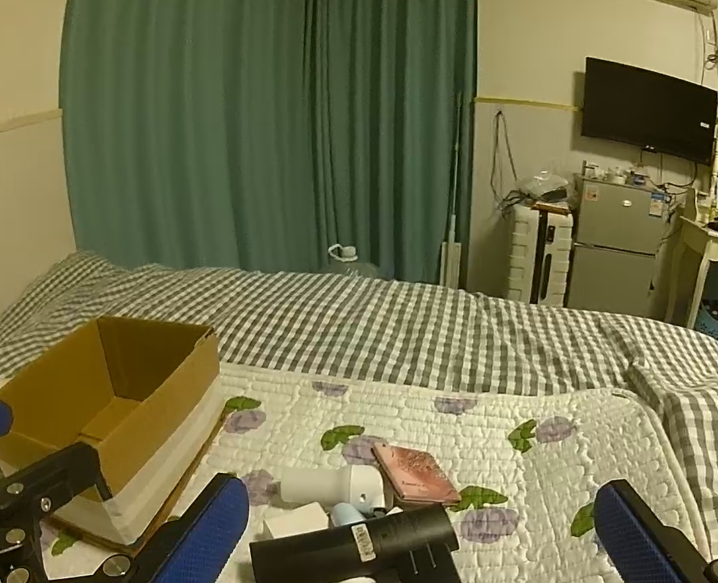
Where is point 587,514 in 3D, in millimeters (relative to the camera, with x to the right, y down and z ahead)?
(175, 170, 252)

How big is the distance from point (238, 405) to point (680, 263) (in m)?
2.082

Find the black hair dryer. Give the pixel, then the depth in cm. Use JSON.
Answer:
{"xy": [350, 549], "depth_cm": 23.9}

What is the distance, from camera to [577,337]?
516 mm

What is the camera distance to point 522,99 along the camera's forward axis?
6.141 ft

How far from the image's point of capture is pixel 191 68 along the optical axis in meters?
1.363

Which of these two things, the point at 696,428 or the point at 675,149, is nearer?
the point at 696,428

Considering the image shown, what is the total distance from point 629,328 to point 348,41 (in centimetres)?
225.3

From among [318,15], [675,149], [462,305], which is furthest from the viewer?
[318,15]

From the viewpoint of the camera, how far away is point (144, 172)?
128.9 cm

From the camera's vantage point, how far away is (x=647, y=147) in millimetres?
1612

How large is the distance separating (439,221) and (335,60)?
3.783ft

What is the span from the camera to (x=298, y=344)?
0.541 metres

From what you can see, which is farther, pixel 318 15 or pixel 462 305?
pixel 318 15

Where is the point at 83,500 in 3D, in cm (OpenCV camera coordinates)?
(-21.5, 14.0, 23.1)

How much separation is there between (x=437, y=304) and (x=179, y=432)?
40.2 centimetres

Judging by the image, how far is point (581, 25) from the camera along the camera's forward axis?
1.590 metres

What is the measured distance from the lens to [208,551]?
0.267 ft
